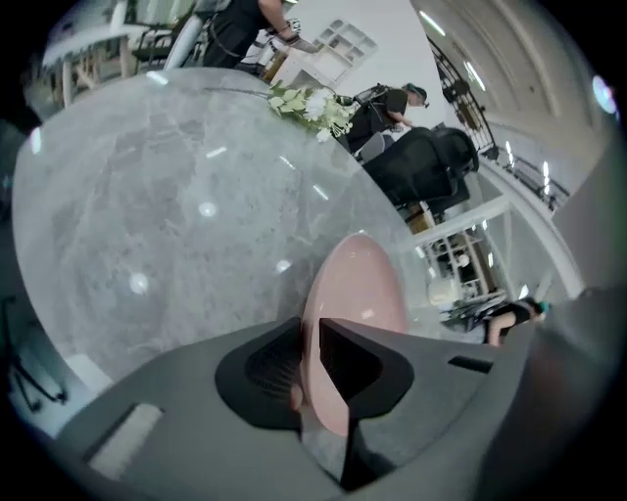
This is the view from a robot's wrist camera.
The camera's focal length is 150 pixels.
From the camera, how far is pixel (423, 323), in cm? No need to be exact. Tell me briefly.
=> The depth of pixel (423, 323) is 35 centimetres.
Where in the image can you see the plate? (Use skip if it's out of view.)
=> (355, 294)
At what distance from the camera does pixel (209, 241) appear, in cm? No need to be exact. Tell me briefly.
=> In camera coordinates, pixel (209, 241) has a depth of 12 centimetres.
